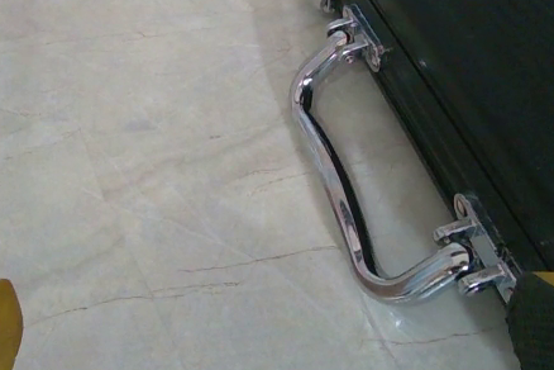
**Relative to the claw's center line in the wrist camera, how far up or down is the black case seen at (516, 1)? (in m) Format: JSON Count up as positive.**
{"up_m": 0.037}

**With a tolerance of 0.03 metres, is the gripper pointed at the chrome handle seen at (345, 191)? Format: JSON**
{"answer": false}

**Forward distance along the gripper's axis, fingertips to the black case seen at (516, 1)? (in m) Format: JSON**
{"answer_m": 0.083}

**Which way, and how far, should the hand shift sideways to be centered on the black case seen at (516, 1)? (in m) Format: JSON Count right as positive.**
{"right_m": 0.077}

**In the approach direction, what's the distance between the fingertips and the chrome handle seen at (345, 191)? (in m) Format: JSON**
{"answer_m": 0.085}

